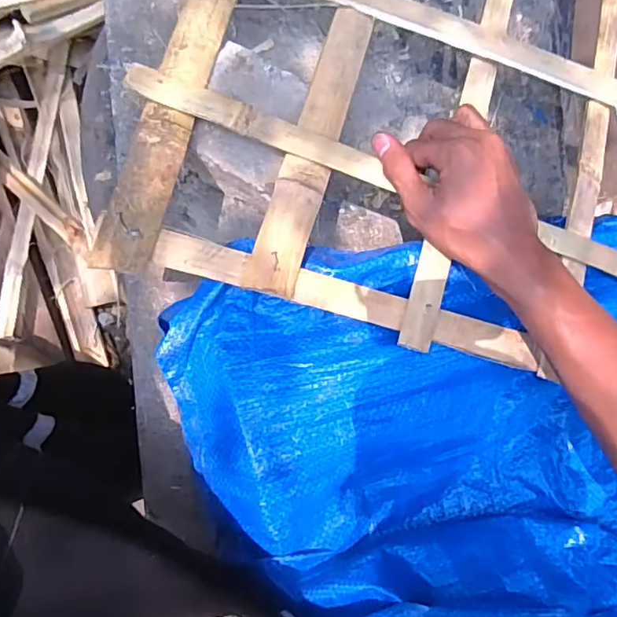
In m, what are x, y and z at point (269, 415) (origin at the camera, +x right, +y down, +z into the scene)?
(-0.026, 0.080, 0.384)

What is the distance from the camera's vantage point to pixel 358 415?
0.395 m

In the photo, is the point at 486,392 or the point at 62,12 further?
the point at 62,12

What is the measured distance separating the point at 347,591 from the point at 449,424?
148 mm

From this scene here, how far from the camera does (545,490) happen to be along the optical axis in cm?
40.4

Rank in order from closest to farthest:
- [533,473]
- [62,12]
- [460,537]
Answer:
[460,537] → [533,473] → [62,12]

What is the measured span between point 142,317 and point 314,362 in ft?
0.569

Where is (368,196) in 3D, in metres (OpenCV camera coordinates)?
(0.061, -0.104, 0.512)

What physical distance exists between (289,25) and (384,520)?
44.7cm

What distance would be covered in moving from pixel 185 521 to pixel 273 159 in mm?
321

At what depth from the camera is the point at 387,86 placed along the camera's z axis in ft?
1.697

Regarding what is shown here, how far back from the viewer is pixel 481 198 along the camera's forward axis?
363mm

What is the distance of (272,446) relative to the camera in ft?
1.252

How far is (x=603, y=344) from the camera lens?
324mm

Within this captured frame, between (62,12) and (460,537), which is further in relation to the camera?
(62,12)

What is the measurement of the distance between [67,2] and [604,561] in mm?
728

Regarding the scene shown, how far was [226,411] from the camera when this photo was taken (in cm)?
38.8

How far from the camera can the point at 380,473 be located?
1.350 ft

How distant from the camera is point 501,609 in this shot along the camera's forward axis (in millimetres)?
322

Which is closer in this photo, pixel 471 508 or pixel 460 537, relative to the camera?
pixel 460 537

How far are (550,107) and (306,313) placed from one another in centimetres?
35.1

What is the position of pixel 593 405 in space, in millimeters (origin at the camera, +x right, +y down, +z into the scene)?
(183, 63, 323)

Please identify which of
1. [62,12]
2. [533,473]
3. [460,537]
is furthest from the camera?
[62,12]
